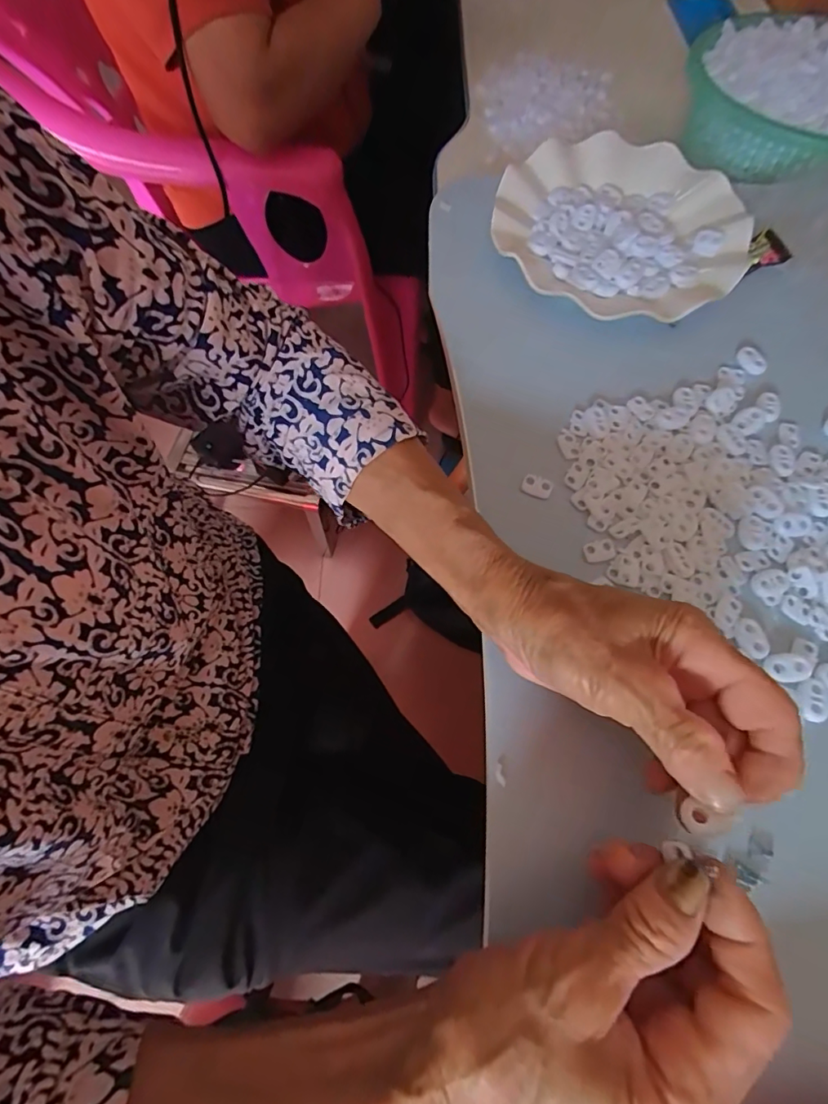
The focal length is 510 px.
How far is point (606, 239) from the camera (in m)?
0.37
